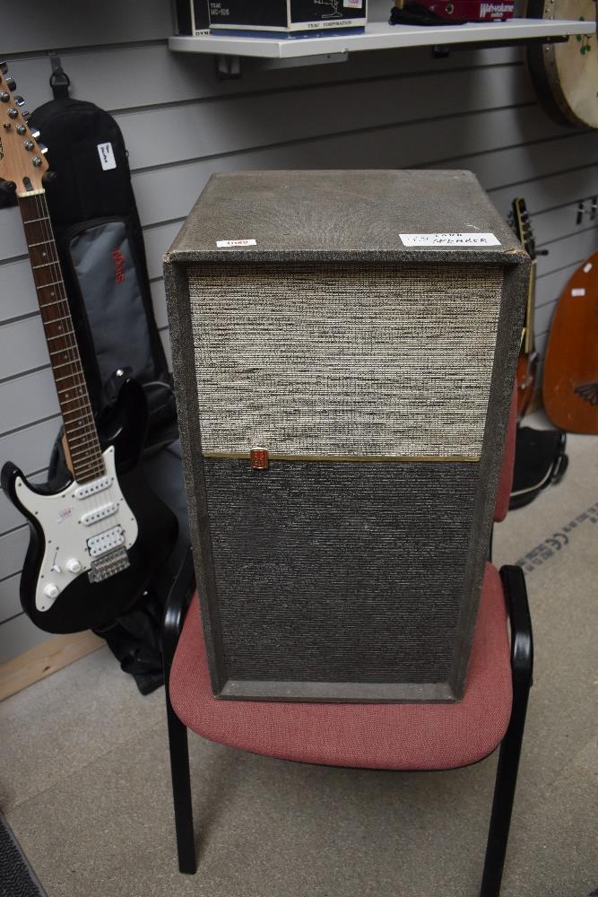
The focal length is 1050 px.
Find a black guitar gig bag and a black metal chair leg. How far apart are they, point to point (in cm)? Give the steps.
Black guitar gig bag: at (115, 326), depth ≈ 183.0 cm
Black metal chair leg: at (173, 719), depth ≈ 148.4 cm
Difference in the image plane ≈ 61.3 cm
Depth difference = 183.0 - 148.4 = 34.6 cm
Straight-line distance = √(difference in the image plane² + depth difference²) = √(61.3² + 34.6²) = 70.4 cm
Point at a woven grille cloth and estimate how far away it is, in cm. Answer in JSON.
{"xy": [345, 359], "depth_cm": 117.8}
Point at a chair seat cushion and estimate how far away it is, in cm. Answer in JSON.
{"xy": [359, 720], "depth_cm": 140.6}
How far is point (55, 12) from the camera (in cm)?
167.3
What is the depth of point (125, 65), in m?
1.784
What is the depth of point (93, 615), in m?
1.874
